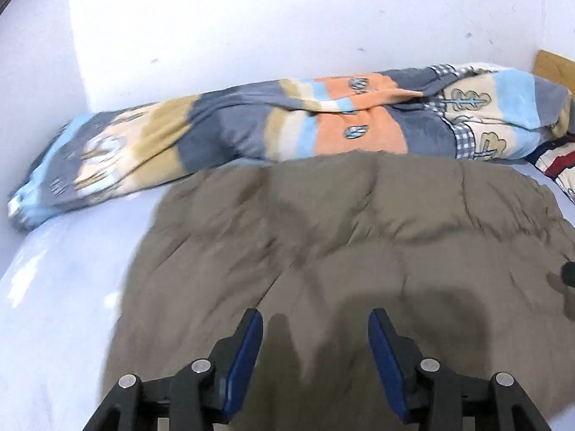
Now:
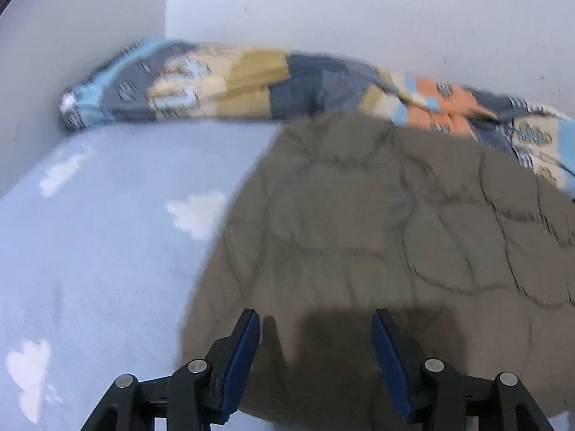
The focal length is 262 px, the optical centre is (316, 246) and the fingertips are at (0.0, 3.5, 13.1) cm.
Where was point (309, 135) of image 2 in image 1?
[178, 206]
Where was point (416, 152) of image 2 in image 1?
[291, 198]
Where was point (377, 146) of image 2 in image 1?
[244, 204]
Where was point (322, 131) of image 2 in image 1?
[189, 198]
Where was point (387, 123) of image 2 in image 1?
[259, 170]
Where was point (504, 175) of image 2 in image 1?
[407, 186]
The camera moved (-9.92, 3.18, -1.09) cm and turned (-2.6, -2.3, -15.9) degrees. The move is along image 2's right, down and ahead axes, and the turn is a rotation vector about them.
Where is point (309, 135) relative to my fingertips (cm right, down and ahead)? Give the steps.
In image 1: (178, 206)
Lens distortion: too large to triangulate
Estimated depth ≈ 24.7 cm
Right of the camera ≈ -0.6 cm
Down from the camera ≈ -11.2 cm
From the fingertips = (right, down, depth) - fingertips = (-0.6, -11.2, 24.7) - (0.0, 3.5, 13.1) = (-0.6, -14.7, 11.6) cm
Between the fingers? no
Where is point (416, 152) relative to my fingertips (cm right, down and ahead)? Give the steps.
In image 1: (291, 198)
Lens distortion: too large to triangulate
Estimated depth ≈ 22.5 cm
Right of the camera ≈ 9.6 cm
Down from the camera ≈ -8.9 cm
From the fingertips = (right, down, depth) - fingertips = (9.6, -8.9, 22.5) - (0.0, 3.5, 13.1) = (9.6, -12.4, 9.4) cm
Between the fingers? no
